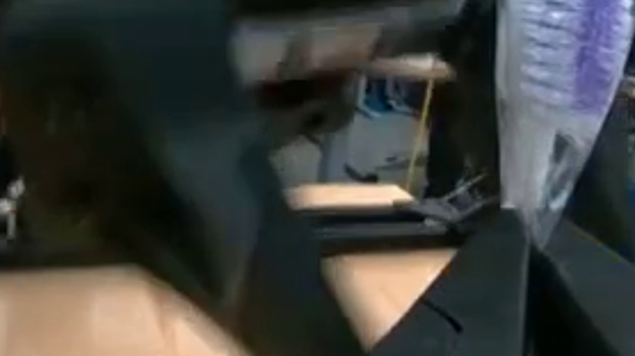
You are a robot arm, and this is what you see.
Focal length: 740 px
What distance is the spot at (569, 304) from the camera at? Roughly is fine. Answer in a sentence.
It's 8 centimetres away.
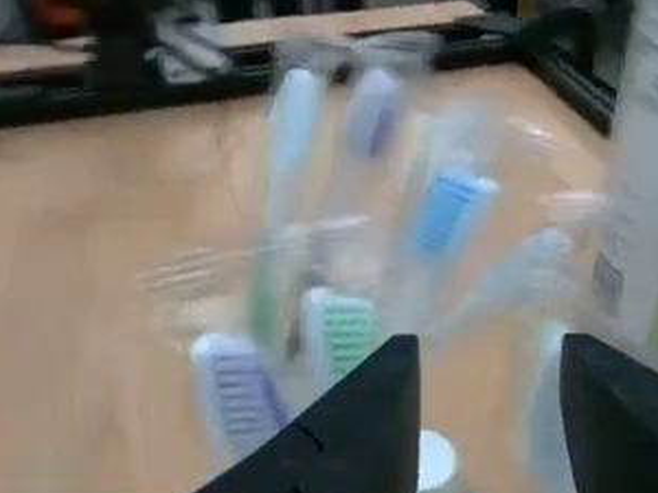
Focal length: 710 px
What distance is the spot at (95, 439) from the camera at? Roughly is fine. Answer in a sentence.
It's 35 centimetres away.
